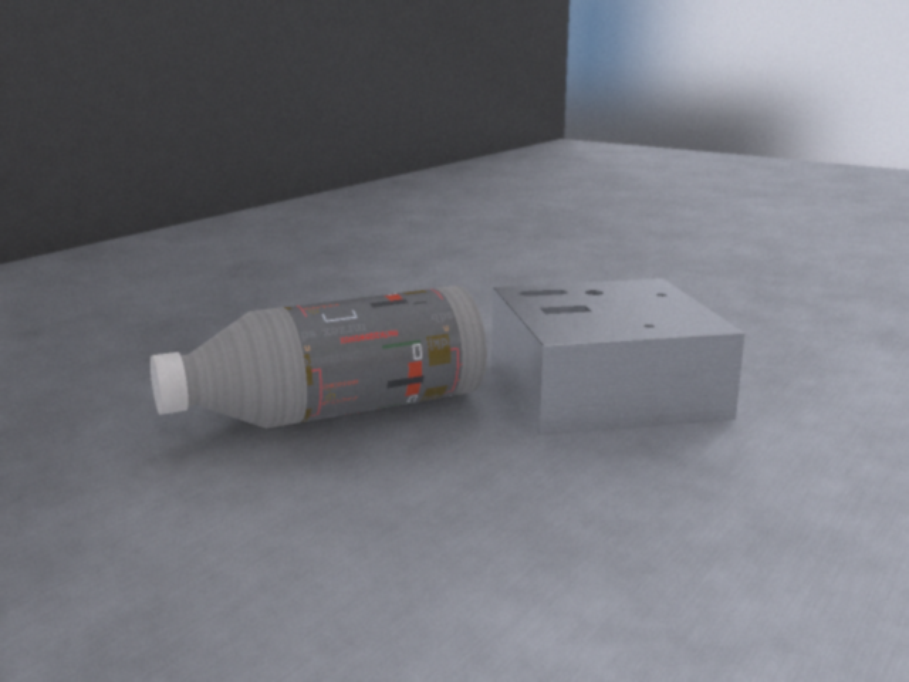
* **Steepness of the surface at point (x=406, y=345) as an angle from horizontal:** 68 deg
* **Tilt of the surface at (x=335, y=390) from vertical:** 11 deg
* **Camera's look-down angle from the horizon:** 19 deg
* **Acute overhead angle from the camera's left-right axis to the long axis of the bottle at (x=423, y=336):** 25 deg
